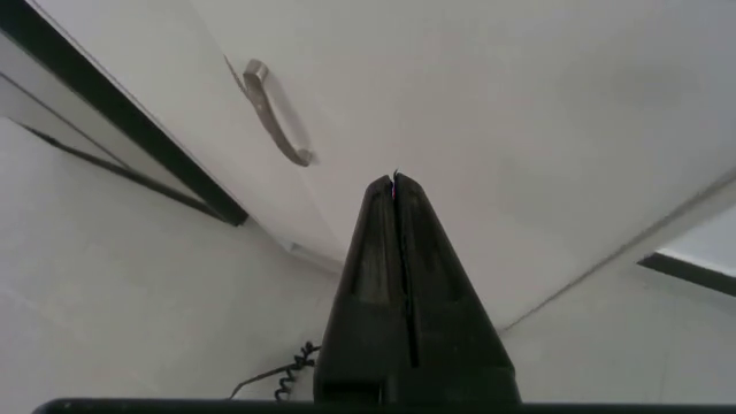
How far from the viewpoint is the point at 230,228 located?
1.12m

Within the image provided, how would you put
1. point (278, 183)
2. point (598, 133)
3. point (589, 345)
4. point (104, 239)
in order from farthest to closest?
point (104, 239)
point (589, 345)
point (278, 183)
point (598, 133)

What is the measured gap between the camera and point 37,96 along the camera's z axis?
768 mm

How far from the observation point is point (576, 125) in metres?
0.21

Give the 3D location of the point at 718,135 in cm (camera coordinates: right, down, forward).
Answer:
(16.5, -3.2, 17.5)

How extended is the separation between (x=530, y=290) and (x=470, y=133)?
295 millimetres

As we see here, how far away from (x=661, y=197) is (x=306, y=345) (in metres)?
0.87

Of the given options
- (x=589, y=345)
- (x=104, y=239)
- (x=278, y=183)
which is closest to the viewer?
(x=278, y=183)

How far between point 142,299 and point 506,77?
117.9 cm

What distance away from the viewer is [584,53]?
17.0cm

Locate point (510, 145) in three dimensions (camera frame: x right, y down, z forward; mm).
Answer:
(95, -38, 246)

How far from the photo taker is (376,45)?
219 mm

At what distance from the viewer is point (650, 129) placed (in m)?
0.19

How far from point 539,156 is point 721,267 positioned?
90.1cm

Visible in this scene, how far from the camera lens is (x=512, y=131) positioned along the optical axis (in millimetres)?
234

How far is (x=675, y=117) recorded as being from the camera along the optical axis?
6.99 inches

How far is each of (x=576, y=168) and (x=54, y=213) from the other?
1544 millimetres

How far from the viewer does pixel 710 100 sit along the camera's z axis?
0.16m

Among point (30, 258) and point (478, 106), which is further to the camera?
point (30, 258)

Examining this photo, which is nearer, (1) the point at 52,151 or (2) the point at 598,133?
(2) the point at 598,133

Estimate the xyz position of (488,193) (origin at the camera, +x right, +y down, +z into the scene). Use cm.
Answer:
(10.1, -0.9, 30.8)

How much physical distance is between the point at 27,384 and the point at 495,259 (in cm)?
130.9

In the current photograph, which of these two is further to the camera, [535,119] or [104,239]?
[104,239]
